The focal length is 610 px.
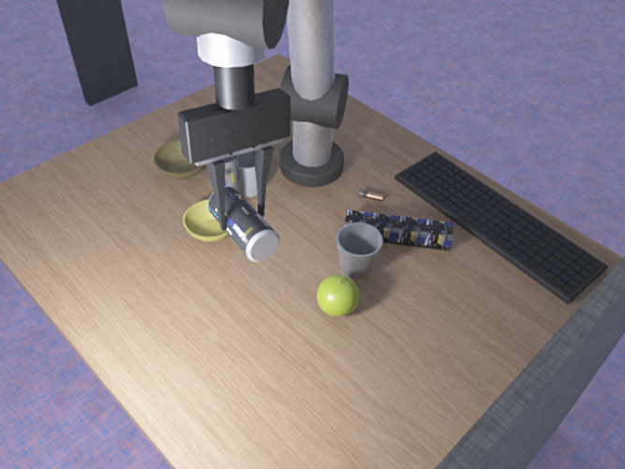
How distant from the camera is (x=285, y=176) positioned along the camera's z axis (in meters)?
1.30

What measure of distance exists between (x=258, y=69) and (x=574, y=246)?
35.12 inches

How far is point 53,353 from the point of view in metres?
1.71

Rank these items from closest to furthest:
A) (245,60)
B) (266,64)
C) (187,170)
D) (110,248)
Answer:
1. (245,60)
2. (110,248)
3. (187,170)
4. (266,64)

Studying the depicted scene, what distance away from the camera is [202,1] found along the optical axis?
65.8 centimetres

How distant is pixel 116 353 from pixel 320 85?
23.03 inches

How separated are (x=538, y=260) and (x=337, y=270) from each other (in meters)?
0.38

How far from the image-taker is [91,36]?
233.1 cm

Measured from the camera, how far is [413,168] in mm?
1313

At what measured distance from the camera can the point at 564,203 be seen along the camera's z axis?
2189 millimetres

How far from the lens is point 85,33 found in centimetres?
230.6

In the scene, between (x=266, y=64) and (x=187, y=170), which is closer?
(x=187, y=170)

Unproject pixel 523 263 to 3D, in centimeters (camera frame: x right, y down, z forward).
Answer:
(39.4, 5.5, 114.1)

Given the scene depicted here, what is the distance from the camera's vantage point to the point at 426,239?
1161 millimetres

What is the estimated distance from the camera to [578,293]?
1.10 metres

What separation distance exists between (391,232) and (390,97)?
1.57 m

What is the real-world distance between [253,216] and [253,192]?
0.40 m

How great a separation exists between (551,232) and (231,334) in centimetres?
65.0

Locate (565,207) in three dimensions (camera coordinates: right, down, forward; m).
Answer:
(0.901, -0.095, 2.173)

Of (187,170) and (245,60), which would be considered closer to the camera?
(245,60)

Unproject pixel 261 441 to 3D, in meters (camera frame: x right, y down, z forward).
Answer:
(-0.075, 0.305, 0.906)

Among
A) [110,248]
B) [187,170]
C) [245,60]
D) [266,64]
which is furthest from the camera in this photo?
[266,64]
